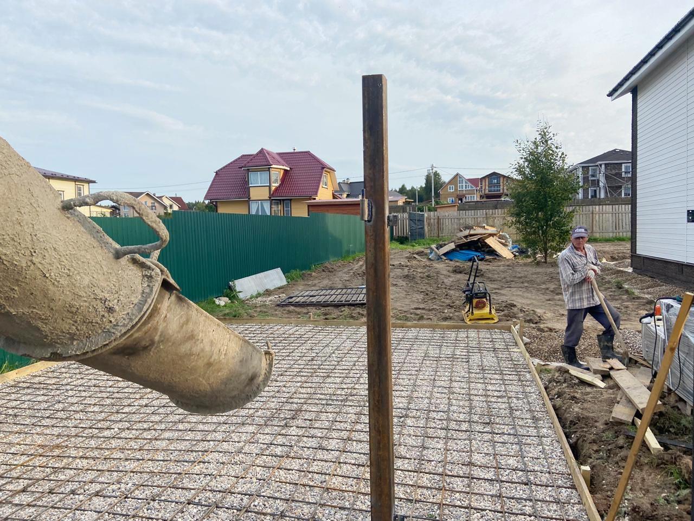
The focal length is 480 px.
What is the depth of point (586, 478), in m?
2.893
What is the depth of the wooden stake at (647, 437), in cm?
328.8
